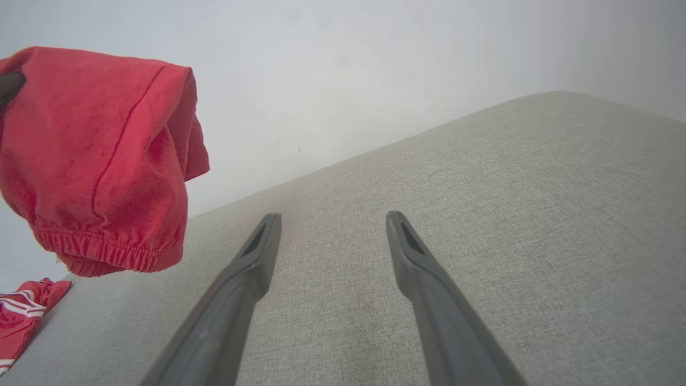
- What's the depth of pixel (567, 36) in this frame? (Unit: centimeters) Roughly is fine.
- 49 centimeters
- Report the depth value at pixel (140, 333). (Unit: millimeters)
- 278 millimeters
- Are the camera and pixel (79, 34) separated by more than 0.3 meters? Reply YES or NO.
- YES
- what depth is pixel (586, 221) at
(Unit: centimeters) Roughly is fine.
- 20 centimeters
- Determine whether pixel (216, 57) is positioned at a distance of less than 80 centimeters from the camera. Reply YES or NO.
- YES
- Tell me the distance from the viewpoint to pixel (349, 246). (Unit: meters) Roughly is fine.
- 0.27 meters
